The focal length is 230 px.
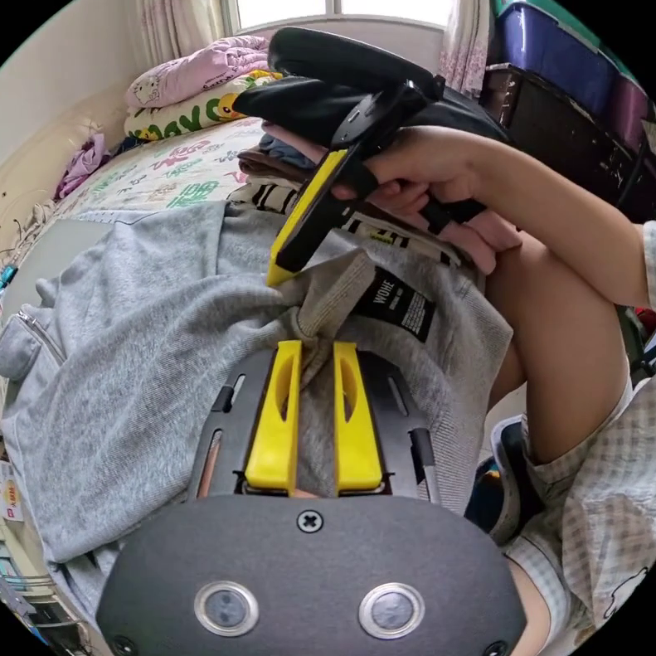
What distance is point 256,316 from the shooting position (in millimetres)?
204

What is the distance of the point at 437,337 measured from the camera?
0.202 meters

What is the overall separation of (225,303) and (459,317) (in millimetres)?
228

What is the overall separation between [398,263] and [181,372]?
24.7 centimetres

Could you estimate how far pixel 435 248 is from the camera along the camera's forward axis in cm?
28.4

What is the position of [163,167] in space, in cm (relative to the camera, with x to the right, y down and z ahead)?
(-54.8, -55.7, 55.7)

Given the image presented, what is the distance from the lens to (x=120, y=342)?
199mm

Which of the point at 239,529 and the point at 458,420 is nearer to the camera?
the point at 239,529

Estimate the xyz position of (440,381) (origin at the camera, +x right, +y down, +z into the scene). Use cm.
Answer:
(9.4, 4.3, 17.7)

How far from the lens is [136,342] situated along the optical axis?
201mm

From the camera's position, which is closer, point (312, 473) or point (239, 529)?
point (239, 529)

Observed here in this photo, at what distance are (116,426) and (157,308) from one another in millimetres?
132

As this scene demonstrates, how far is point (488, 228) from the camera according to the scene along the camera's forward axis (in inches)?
9.61

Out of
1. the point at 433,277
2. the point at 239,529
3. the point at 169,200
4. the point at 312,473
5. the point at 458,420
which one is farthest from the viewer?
the point at 169,200

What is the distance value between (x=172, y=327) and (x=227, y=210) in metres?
0.214

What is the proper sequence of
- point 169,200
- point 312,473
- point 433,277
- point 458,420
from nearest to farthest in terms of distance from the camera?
point 312,473 → point 458,420 → point 433,277 → point 169,200

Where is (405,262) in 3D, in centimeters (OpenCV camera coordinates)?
(8.8, -7.4, 24.9)

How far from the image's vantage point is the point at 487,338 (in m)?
0.213

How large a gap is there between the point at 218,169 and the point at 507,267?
24.73 inches

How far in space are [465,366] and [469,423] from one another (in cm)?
5.2

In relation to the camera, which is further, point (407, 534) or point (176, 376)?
point (176, 376)

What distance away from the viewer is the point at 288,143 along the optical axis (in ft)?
0.963

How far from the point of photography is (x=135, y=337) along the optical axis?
0.669ft
